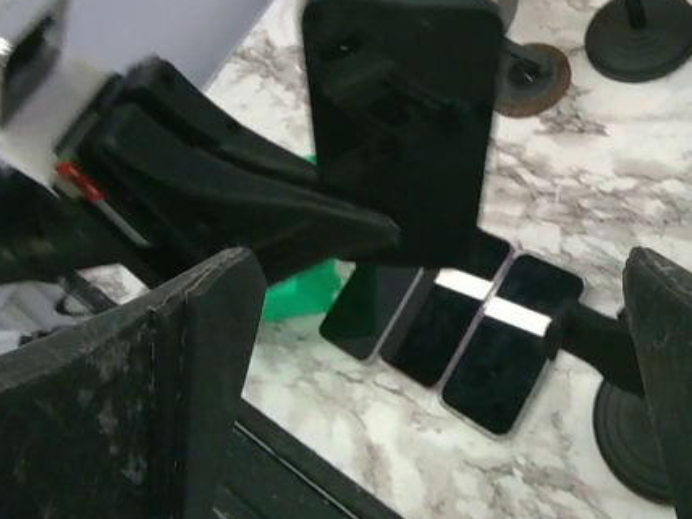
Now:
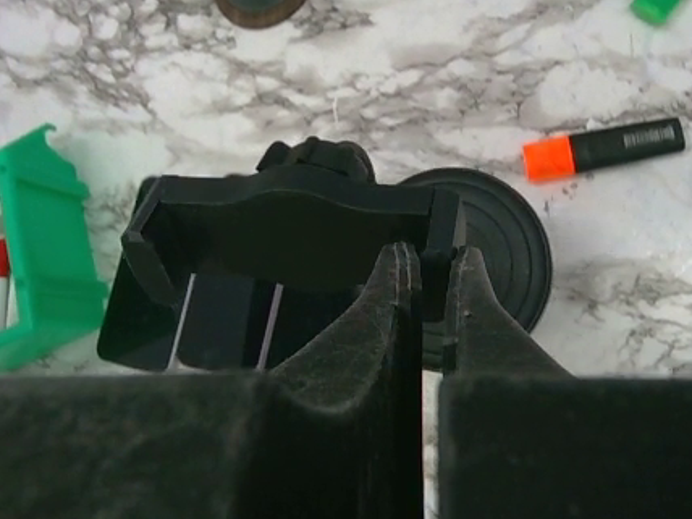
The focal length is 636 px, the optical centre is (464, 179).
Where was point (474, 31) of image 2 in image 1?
[691, 160]
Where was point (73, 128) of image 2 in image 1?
hidden
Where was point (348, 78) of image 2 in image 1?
[574, 172]
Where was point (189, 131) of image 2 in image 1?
hidden
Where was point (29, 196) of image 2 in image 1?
hidden
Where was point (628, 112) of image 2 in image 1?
out of view
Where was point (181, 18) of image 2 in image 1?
hidden
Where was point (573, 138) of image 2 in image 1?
out of view
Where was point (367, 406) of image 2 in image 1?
on the gripper
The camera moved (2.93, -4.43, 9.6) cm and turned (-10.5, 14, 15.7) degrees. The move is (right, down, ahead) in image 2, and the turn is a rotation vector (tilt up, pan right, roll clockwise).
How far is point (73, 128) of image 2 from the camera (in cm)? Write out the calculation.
Match in image 1: hidden, so can't triangulate
Depth ≈ 54.6 cm
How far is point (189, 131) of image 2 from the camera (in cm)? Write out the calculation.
Match in image 1: hidden, so can't triangulate
Depth ≈ 51.6 cm
